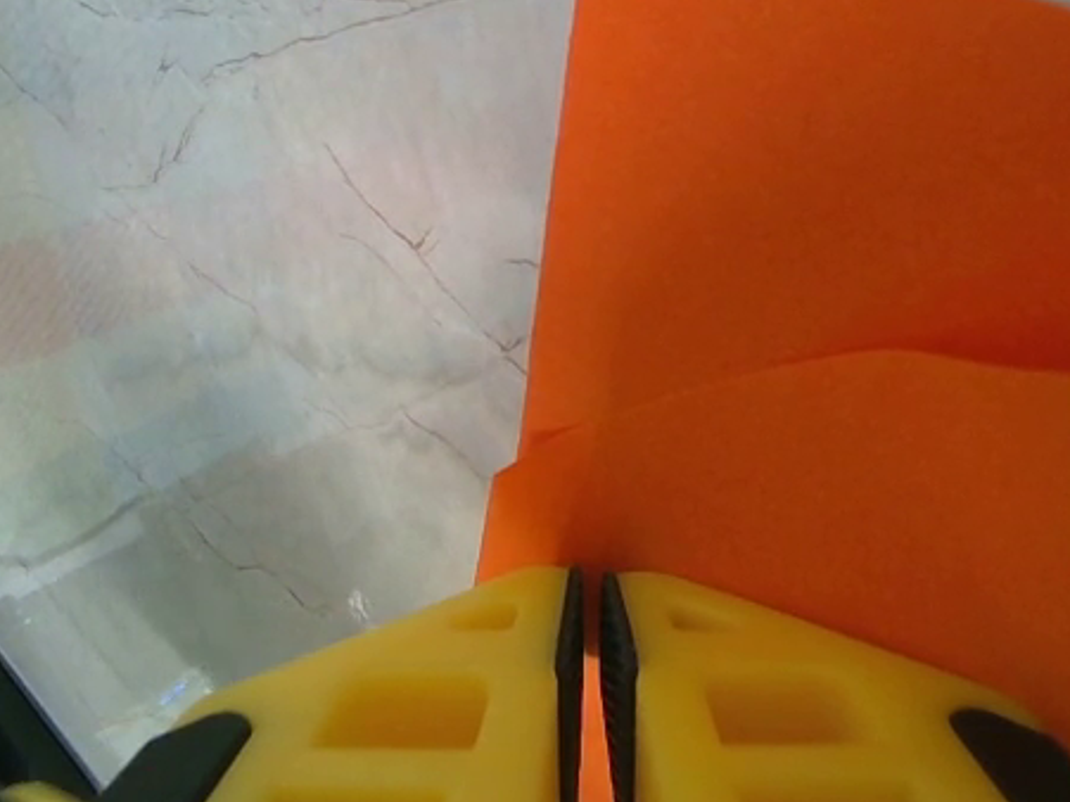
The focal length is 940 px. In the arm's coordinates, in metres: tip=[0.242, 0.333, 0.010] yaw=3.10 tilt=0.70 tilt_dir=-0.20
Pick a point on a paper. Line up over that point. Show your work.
Paper: at (902, 236)
Spot straight below the gripper: (596, 613)
Error right in the image: about 0.027 m
Error up in the image: about 0.045 m
Image right, in the arm's axes = (cos(yaw), sin(yaw)) = (cos(3.10), sin(3.10)) = (-0.999, 0.042)
Image up, in the arm's axes = (-sin(yaw), cos(yaw)) = (-0.042, -0.999)
Move = error right * image right + error up * image up = 0.027 * (-0.999, 0.042) + 0.045 * (-0.042, -0.999) = (-0.029, -0.044) m
Target = tip + move = (0.242, 0.333) + (-0.029, -0.044) = (0.213, 0.289) m
Length of the move = sqrt((-0.029)^2 + (-0.044)^2) = 0.053 m
Lined up to begin with (within 0.02 m)? 0.053 >= 0.02, so no
